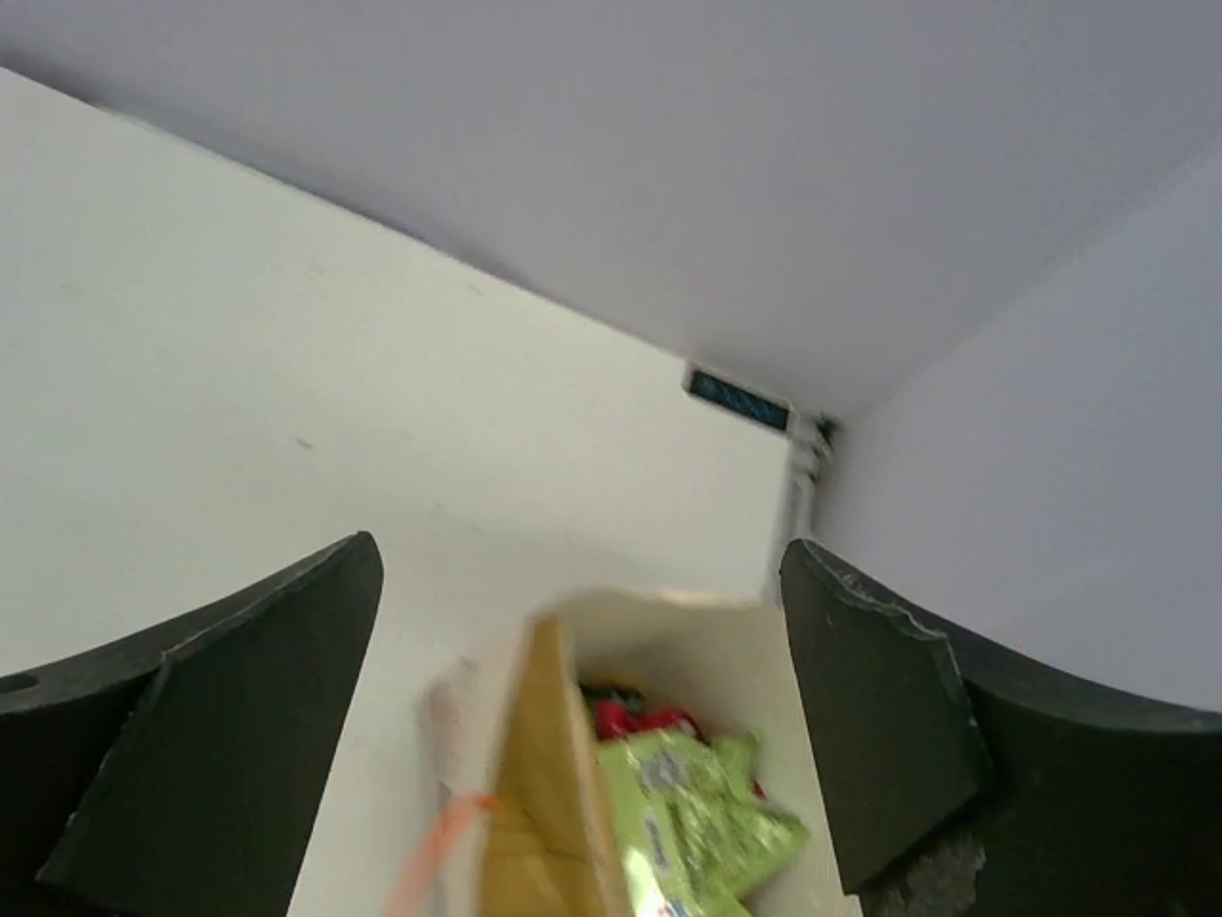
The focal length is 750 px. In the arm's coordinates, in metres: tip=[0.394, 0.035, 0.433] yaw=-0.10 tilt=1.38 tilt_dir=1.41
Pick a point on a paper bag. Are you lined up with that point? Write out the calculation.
Paper bag: pixel (669, 631)
Going straight down, the gripper lands at: (420, 766)
Error right in the image ~ 0.099 m
Error up in the image ~ 0.046 m
Image right, in the arm's axes = (cos(yaw), sin(yaw)) = (cos(-0.10), sin(-0.10)) = (0.995, -0.100)
Image up, in the arm's axes = (-sin(yaw), cos(yaw)) = (0.100, 0.995)
Move = error right * image right + error up * image up = 0.099 * (0.995, -0.100) + 0.046 * (0.100, 0.995) = (0.103, 0.036) m
Goal = tip + move = (0.394, 0.035) + (0.103, 0.036) = (0.497, 0.071) m
Distance to move = sqrt(0.103**2 + 0.036**2) = 0.109 m
Lined up (within 0.02 m)? 0.109 >= 0.02, so no
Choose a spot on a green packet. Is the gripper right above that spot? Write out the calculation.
Green packet: pixel (697, 812)
Going straight down, the gripper lands at: (420, 766)
Error right in the image ~ 0.129 m
Error up in the image ~ -0.033 m
Image right, in the arm's axes = (cos(yaw), sin(yaw)) = (cos(-0.10), sin(-0.10)) = (0.995, -0.100)
Image up, in the arm's axes = (-sin(yaw), cos(yaw)) = (0.100, 0.995)
Move = error right * image right + error up * image up = 0.129 * (0.995, -0.100) + (-0.033) * (0.100, 0.995) = (0.125, -0.046) m
Goal = tip + move = (0.394, 0.035) + (0.125, -0.046) = (0.519, -0.011) m
Distance to move = sqrt(0.125**2 + (-0.046)**2) = 0.133 m
Lined up (within 0.02 m)? 0.133 >= 0.02, so no
